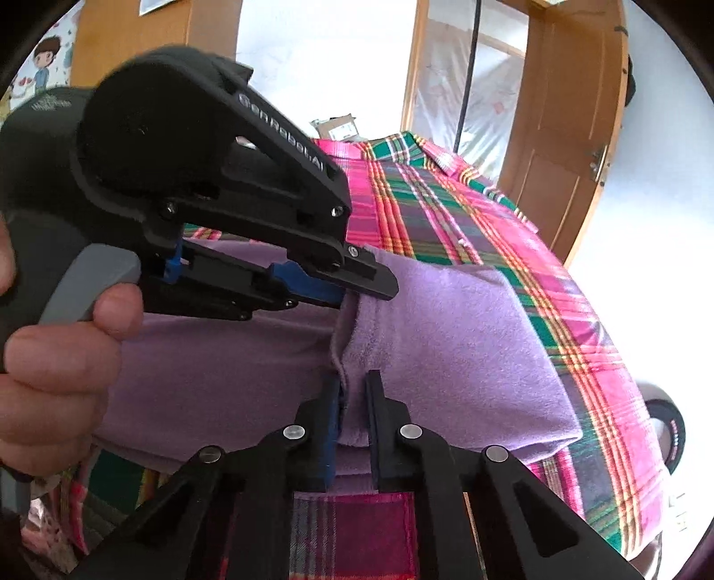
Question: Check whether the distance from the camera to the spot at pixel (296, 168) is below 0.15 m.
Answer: yep

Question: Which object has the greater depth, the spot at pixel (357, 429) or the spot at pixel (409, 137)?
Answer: The farther one is the spot at pixel (409, 137).

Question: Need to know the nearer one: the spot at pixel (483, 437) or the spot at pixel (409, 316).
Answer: Looks like the spot at pixel (483, 437).

